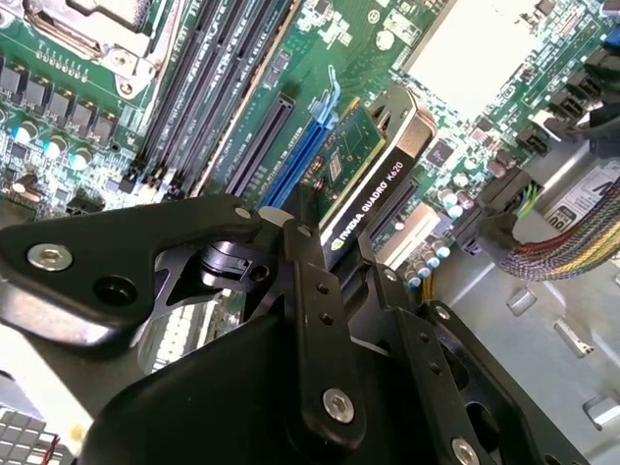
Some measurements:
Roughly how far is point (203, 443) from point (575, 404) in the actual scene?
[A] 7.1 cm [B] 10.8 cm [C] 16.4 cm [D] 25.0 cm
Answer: [C]
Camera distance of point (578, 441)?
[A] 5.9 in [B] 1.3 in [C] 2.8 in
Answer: [A]
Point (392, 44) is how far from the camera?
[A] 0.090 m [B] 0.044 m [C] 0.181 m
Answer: [C]
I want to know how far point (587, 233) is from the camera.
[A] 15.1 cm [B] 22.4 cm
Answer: [A]
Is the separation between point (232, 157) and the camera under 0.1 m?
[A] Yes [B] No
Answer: [B]
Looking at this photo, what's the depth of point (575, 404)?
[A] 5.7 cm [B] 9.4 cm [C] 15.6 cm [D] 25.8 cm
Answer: [C]
